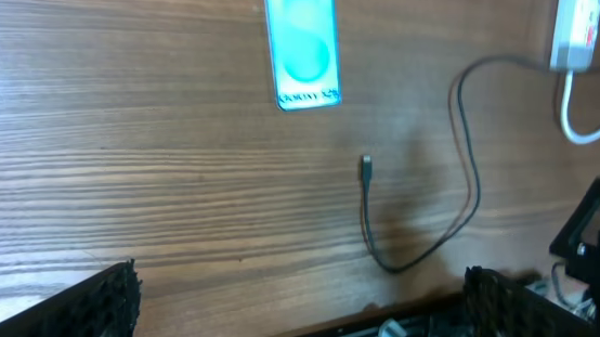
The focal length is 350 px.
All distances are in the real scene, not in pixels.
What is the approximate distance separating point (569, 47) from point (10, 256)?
67.6 centimetres

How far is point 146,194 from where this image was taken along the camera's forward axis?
33.4 cm

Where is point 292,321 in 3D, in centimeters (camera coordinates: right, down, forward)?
(-0.8, 17.9, 41.6)

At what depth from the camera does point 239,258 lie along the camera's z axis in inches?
14.89

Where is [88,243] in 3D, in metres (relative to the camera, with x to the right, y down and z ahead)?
(-0.193, 0.068, 0.324)

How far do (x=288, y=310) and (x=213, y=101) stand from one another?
251 mm

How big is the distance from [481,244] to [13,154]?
555 mm

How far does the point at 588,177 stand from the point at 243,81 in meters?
0.58

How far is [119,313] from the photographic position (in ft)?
0.29

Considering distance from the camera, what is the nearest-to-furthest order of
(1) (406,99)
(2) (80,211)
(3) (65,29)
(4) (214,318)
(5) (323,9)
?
1. (3) (65,29)
2. (2) (80,211)
3. (5) (323,9)
4. (4) (214,318)
5. (1) (406,99)

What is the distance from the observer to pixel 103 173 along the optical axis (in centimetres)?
31.8

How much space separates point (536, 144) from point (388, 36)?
297mm

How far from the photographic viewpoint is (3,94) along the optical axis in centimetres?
28.3

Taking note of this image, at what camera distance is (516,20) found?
1.470 feet

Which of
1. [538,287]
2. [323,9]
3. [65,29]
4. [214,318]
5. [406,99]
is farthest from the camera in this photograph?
[538,287]

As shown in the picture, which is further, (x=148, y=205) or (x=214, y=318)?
(x=214, y=318)

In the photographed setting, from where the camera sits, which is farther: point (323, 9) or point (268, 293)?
point (268, 293)

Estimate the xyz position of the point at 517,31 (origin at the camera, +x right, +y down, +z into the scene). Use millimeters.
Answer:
(290, -182, 452)

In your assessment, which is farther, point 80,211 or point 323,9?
point 323,9

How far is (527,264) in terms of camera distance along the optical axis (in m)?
0.55

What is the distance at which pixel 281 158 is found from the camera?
0.37 metres

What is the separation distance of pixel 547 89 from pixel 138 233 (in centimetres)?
56.2

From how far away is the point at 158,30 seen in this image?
0.31 meters
